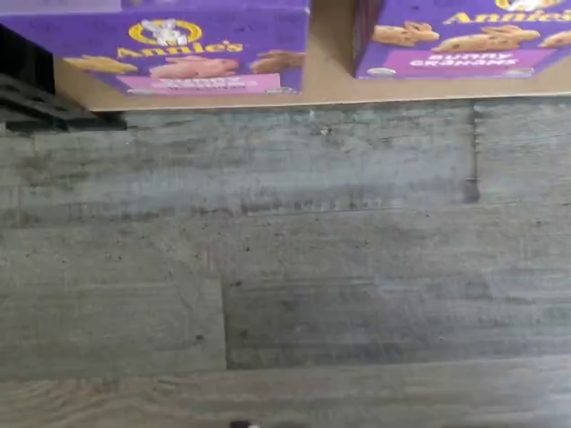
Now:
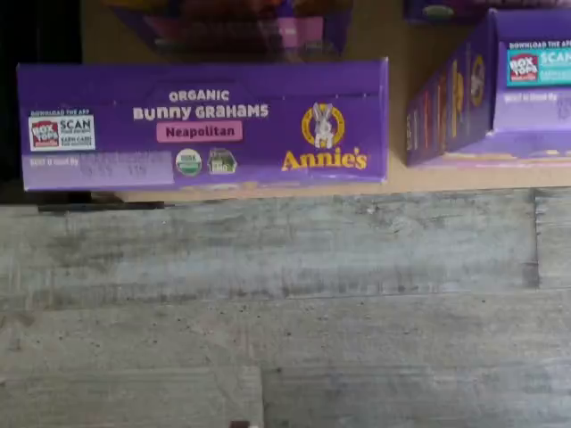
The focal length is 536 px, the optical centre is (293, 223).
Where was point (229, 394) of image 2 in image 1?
[191, 306]
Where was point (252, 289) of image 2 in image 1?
[213, 207]
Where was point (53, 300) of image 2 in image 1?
[21, 218]
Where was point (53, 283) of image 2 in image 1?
[21, 201]
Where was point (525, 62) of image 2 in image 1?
out of view
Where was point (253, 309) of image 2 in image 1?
[214, 226]
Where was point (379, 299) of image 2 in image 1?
[332, 215]
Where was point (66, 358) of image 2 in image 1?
[33, 275]
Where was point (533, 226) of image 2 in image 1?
[473, 145]
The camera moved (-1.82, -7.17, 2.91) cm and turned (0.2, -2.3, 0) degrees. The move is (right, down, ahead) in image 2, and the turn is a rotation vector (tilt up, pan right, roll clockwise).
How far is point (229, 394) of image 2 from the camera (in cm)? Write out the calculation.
Same point in image 1: (191, 306)
Lens distortion: small
With the camera's turn undone = (191, 306) rotated by (-0.2, 2.3, 0) degrees = (213, 307)
Parallax in y = 307 − 394 = -87 px
Pixels from centre = 307 − 223 = 84 px
Depth = (focal length × move down − pixels from centre × move ahead) / parallax = (536 × (-7.17) − 84 × 2.91) / (-87) = (-3843.12 − 244.44) / (-87) = -4087.56 / (-87) = 47.0 cm
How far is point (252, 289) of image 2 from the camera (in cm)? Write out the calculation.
Same point in image 1: (213, 207)
Lens distortion: small
With the camera's turn undone = (213, 207) rotated by (-0.2, 2.3, 0) degrees = (235, 209)
Parallax in y = 209 − 289 = -80 px
Pixels from centre = 209 − 223 = -14 px
Depth = (focal length × move down − pixels from centre × move ahead) / parallax = (536 × (-7.17) − (-14) × 2.91) / (-80) = (-3843.12 − (-40.74)) / (-80) = -3802.38 / (-80) = 47.5 cm
